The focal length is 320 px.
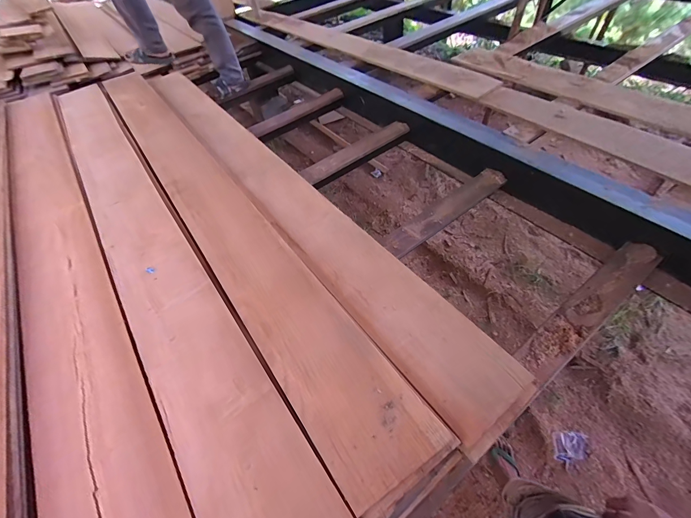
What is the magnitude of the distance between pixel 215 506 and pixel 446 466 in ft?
1.32

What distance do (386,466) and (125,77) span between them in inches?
90.27

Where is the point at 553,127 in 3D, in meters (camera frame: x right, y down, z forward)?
(0.740, -0.469, 1.114)

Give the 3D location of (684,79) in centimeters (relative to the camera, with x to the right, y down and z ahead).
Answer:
(177.2, -94.0, 162.9)

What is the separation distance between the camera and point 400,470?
1.614ft

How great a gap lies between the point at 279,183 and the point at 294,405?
2.362 feet

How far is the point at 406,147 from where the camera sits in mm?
1491

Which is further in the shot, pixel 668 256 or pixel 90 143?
pixel 90 143

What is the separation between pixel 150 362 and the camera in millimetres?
648

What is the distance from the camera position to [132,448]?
548 mm

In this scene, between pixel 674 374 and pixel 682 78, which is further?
pixel 682 78

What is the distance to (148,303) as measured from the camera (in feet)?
2.44

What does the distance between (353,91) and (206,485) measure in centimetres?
174.4

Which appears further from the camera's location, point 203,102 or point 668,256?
point 203,102

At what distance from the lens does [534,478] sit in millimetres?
1250

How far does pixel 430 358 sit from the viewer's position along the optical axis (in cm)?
63.3

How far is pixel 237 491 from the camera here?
1.638 feet

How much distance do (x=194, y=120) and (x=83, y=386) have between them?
122.0 cm

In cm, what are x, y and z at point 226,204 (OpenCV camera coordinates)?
(-35.2, -16.3, 93.8)

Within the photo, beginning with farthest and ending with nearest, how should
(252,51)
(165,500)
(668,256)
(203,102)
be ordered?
(252,51) → (203,102) → (668,256) → (165,500)

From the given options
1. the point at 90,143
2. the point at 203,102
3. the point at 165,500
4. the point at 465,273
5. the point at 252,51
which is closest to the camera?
the point at 165,500

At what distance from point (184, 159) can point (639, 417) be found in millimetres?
2120

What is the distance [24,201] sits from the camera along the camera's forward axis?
1051 millimetres
